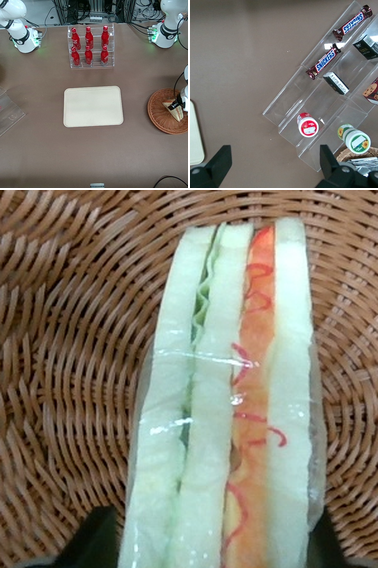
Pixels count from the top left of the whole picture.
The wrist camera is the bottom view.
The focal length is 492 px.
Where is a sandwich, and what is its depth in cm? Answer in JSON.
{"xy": [221, 479], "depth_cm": 13.1}
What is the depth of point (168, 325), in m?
0.157
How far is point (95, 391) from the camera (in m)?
0.217
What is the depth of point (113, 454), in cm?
22.4
